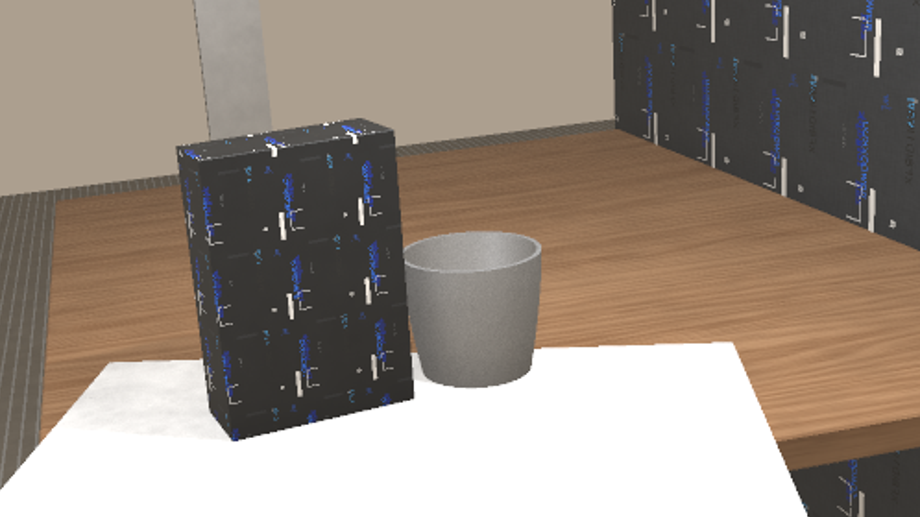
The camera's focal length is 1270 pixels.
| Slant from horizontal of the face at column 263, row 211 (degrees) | 90 |
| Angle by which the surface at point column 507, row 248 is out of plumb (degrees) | 3 |
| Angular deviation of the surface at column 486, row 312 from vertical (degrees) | 6 |
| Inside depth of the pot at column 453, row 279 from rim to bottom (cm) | 10.3 |
